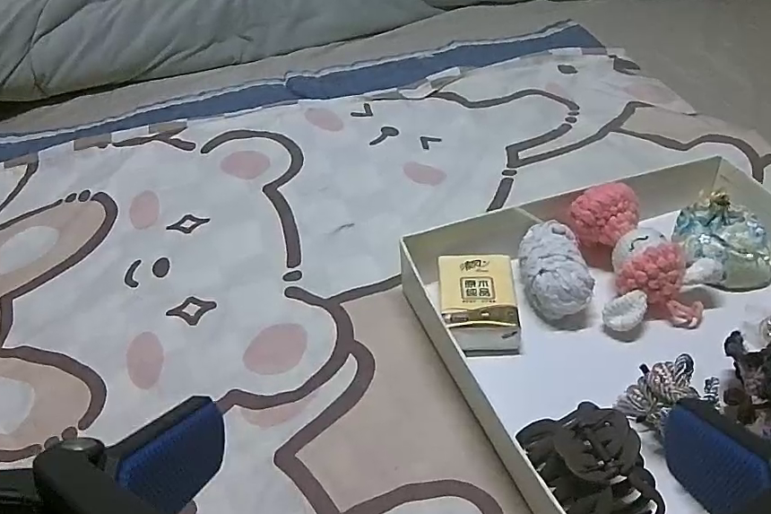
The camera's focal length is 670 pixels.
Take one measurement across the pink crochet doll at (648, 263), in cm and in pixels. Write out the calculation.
Physical size ≈ 10.6 cm
Edge pixels: (622, 184), (665, 313)
Size in pixels = √((665 − 622)² + (313 − 184)²) = 136 px
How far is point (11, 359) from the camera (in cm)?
42.1
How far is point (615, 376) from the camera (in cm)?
44.4
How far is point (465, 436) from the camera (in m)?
0.406
